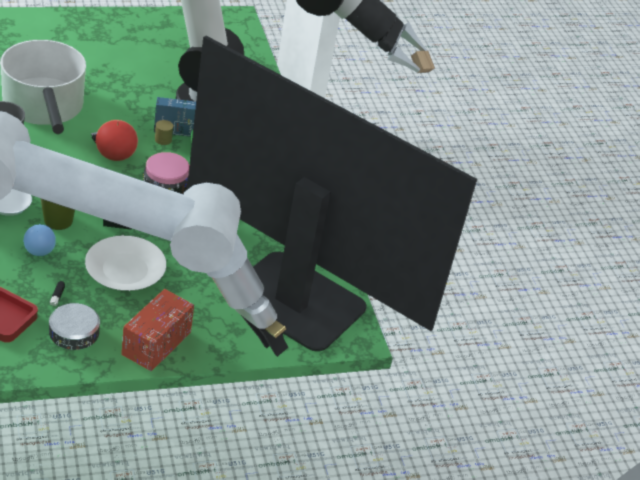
The range from the camera to the pot near [44, 71] is 274 cm.
Along the camera's viewing axis, the monitor near [326, 198] is 216 cm out.
Measured from the camera, pixel [125, 207] is 181 cm away.
A string stretched from the block near [423, 61] to the pot near [44, 71] would measure 82 cm.
